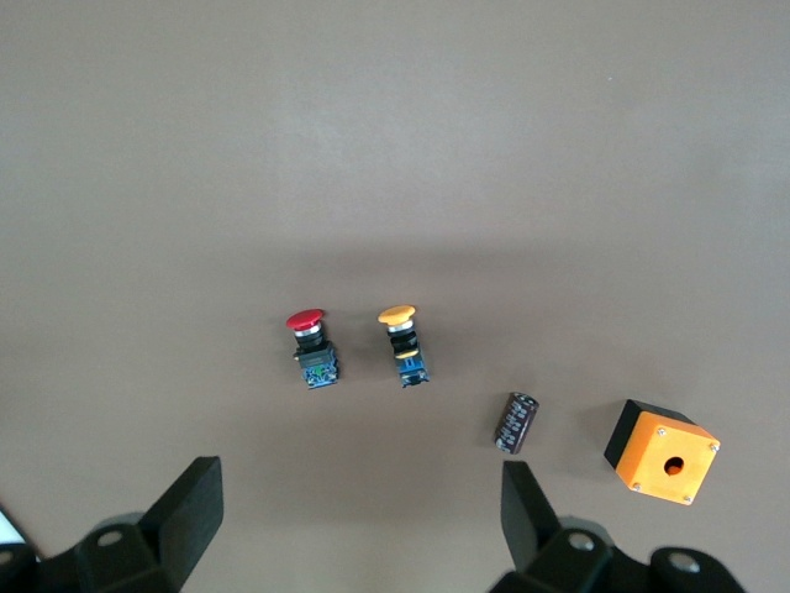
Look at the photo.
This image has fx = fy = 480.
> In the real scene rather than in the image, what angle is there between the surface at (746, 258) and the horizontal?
0 degrees
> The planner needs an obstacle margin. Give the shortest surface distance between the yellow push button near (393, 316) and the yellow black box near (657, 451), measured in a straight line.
0.260 metres
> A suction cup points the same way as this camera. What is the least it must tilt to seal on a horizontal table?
13 degrees
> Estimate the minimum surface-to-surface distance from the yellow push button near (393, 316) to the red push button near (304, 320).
0.058 metres
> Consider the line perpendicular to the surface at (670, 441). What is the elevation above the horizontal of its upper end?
88 degrees
